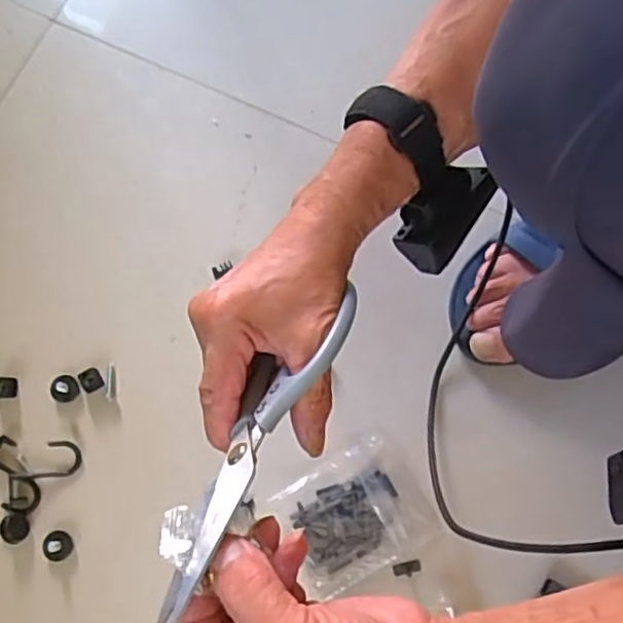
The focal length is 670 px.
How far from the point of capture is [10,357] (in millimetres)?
508

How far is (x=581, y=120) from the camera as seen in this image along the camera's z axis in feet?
0.559

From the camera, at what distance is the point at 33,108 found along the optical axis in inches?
22.07

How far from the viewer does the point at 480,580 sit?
19.47 inches

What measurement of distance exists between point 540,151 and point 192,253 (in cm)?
38.8

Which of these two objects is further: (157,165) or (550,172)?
(157,165)

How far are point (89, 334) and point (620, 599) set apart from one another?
397 millimetres

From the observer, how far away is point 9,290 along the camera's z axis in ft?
1.724

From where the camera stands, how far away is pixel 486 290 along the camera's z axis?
0.518 metres

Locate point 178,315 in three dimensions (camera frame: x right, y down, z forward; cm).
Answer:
(-10.6, 0.3, 53.1)

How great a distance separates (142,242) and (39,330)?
0.106 m

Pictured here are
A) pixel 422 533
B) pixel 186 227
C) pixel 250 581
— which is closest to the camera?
pixel 250 581

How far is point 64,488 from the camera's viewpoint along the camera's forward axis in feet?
1.602

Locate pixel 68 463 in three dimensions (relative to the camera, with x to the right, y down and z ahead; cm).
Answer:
(-18.1, 11.3, 49.2)

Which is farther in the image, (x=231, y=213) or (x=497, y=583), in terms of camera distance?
(x=231, y=213)

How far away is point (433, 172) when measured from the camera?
388 mm

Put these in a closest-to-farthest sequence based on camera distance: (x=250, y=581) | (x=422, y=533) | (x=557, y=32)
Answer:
(x=557, y=32) → (x=250, y=581) → (x=422, y=533)

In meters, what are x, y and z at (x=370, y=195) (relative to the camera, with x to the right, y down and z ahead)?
(0.032, -0.064, 0.372)

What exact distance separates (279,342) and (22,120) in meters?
0.351

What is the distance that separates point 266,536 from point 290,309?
11.3cm

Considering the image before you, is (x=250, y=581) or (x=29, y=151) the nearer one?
(x=250, y=581)

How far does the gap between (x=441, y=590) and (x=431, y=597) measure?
10mm

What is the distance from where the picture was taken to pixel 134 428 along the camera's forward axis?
0.503 meters
